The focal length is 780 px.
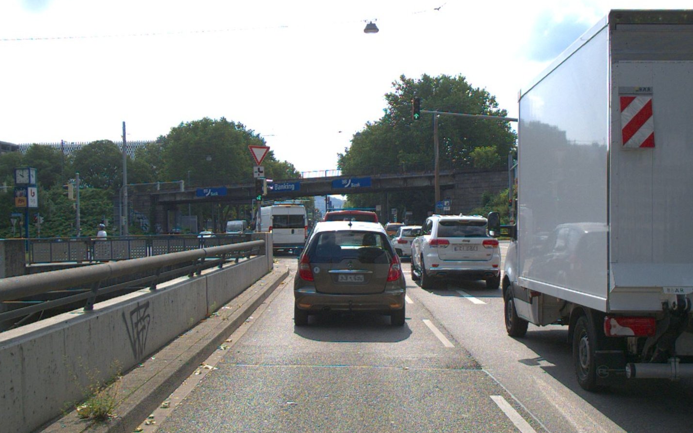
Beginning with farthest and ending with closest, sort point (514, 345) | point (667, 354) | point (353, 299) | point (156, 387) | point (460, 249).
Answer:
1. point (460, 249)
2. point (353, 299)
3. point (514, 345)
4. point (667, 354)
5. point (156, 387)

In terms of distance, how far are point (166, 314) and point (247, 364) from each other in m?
1.16

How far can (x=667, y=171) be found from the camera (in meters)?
6.48

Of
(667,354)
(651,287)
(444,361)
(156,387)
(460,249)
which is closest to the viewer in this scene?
(651,287)

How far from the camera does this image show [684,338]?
680 centimetres

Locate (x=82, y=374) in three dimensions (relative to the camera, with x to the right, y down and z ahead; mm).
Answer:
(-2076, 1183, 6162)

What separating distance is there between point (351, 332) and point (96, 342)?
5.53 metres

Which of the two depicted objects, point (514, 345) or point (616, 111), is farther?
point (514, 345)

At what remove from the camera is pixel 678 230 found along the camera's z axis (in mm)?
6464

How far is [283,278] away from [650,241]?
49.4ft

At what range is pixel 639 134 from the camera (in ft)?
21.0

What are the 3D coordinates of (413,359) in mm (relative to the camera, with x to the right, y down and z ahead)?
(784, 1604, 9182)

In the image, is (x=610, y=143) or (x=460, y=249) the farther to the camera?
(x=460, y=249)

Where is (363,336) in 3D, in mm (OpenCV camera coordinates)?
(235, 1614, 10982)

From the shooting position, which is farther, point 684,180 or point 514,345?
point 514,345

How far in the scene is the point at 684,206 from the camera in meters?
6.47

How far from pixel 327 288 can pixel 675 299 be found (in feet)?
21.5

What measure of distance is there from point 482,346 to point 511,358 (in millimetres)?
904

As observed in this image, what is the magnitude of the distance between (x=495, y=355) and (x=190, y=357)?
11.9 feet

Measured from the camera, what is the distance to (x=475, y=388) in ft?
24.5

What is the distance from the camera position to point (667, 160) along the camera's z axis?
6487 mm

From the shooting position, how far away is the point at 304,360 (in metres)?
9.06

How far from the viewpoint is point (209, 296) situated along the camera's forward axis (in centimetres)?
1210
